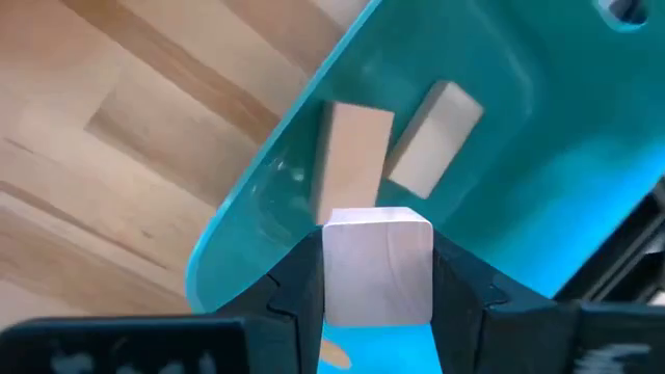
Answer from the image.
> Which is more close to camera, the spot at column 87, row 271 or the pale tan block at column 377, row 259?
The pale tan block at column 377, row 259.
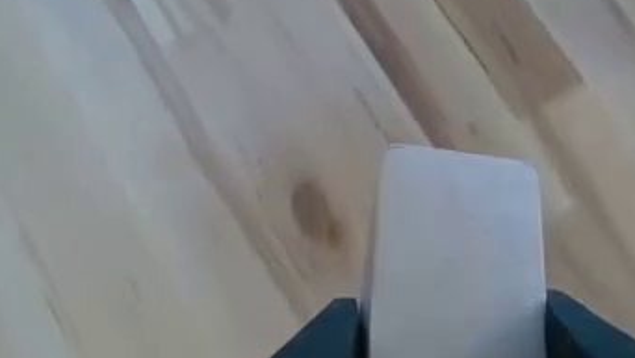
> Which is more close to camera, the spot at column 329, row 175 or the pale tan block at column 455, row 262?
The pale tan block at column 455, row 262.
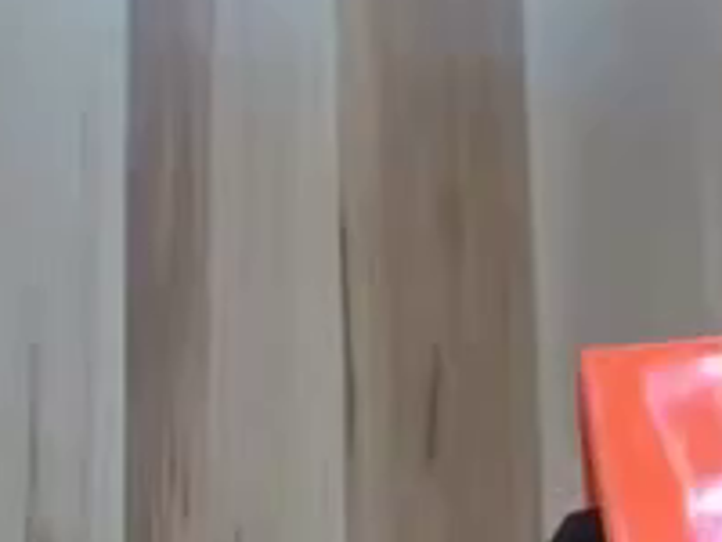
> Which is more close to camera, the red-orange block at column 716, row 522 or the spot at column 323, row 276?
The red-orange block at column 716, row 522.
